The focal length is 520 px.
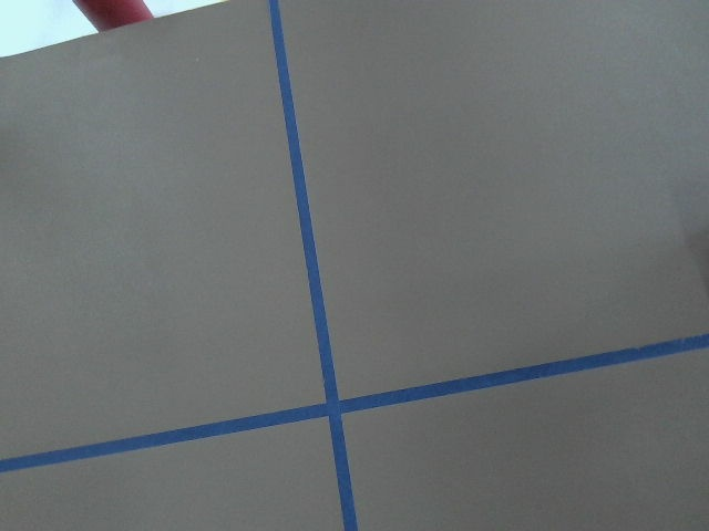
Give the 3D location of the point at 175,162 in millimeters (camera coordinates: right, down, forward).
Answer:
(-162, -96, 464)

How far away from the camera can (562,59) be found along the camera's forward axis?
44.4cm

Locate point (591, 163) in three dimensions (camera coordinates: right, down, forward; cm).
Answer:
(19.3, -8.6, 42.1)

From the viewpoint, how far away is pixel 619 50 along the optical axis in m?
0.439

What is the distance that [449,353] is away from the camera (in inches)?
15.66

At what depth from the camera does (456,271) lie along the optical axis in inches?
16.23

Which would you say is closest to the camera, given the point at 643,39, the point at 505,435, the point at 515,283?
the point at 505,435

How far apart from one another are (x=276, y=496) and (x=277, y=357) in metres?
0.103

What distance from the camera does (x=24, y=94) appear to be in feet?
1.641

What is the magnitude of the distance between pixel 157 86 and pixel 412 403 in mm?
369

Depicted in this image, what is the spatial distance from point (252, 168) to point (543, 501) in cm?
35.0

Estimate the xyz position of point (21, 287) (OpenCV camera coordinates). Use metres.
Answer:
(-0.294, 0.016, 0.453)

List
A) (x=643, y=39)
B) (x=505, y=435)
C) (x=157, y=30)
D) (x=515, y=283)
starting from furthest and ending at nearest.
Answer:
1. (x=157, y=30)
2. (x=643, y=39)
3. (x=515, y=283)
4. (x=505, y=435)

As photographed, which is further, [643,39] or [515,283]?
[643,39]

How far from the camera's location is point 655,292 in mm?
391

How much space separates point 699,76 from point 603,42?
8.3 cm

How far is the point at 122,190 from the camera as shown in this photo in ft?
1.522

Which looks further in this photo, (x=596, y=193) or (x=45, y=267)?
(x=45, y=267)

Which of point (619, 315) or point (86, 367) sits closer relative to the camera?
point (619, 315)

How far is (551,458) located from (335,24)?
16.13 inches

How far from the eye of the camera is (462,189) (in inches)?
16.84

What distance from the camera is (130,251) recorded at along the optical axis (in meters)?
0.449

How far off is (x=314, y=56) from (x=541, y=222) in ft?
0.823
